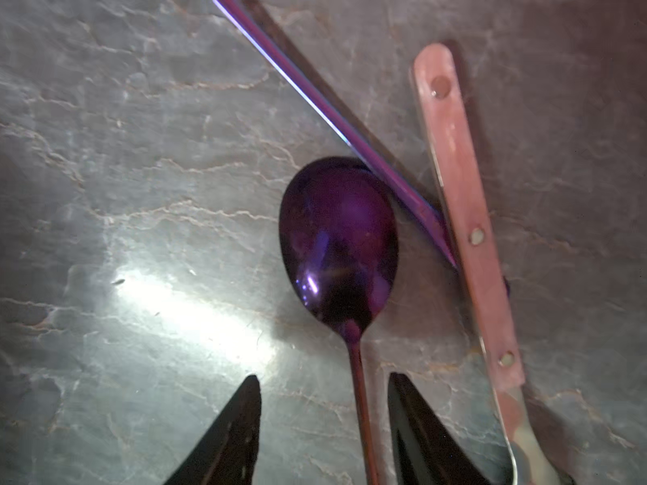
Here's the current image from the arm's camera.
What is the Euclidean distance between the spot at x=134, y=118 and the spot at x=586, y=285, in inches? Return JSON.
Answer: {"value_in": 7.1}
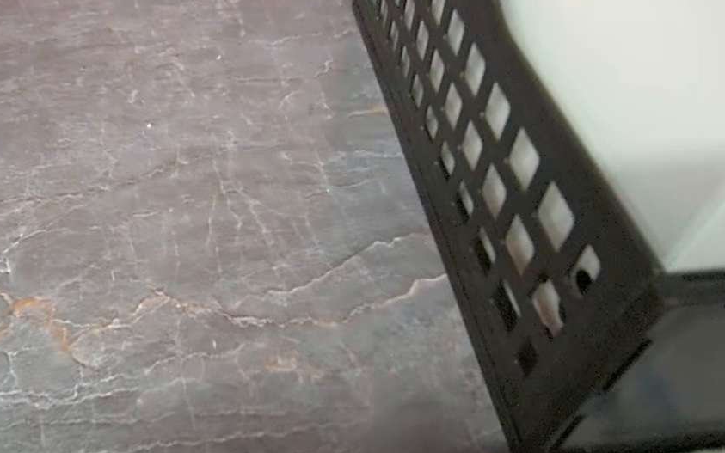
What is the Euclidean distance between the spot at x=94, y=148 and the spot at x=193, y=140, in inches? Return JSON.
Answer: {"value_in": 1.8}
